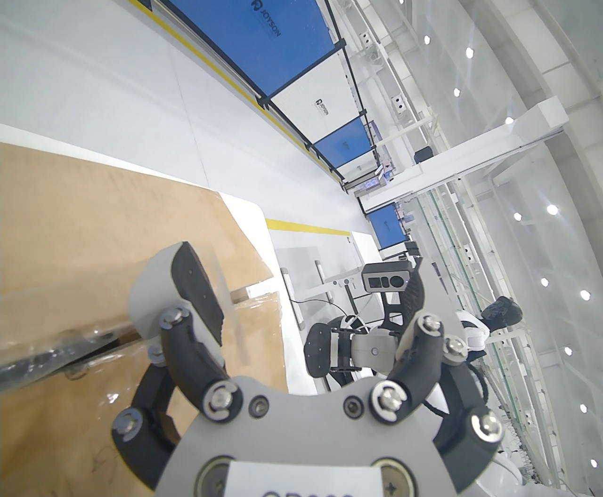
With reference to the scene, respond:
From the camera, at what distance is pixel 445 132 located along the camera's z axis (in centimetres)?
532.1

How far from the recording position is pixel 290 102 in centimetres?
285.4

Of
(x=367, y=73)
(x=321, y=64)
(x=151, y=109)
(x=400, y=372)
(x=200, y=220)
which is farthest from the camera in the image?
(x=367, y=73)

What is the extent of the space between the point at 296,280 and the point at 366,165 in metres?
4.24

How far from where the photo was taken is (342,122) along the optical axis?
3597mm

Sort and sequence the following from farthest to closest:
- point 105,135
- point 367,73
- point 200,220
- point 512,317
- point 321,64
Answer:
point 367,73, point 321,64, point 512,317, point 105,135, point 200,220

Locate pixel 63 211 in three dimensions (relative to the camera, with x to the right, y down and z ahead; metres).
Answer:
(-0.134, -0.020, 0.115)

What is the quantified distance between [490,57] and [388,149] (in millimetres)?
2635

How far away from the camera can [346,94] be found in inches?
119.10

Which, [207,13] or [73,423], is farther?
[207,13]

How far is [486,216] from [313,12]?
237.34 inches

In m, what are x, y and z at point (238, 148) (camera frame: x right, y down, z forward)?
(-0.595, -0.853, 1.898)

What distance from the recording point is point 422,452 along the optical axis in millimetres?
49

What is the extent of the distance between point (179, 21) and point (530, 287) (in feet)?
25.62

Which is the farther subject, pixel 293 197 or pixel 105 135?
pixel 293 197

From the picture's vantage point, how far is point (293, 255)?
2101 mm

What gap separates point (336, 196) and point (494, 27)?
14.264 feet

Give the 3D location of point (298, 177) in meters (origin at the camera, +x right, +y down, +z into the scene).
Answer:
(-0.122, -0.949, 3.000)

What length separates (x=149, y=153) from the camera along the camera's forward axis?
1090mm

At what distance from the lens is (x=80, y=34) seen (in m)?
0.92

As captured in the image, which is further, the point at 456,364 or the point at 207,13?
the point at 207,13

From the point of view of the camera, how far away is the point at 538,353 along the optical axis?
5028 millimetres

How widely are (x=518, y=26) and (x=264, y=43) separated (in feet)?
15.65
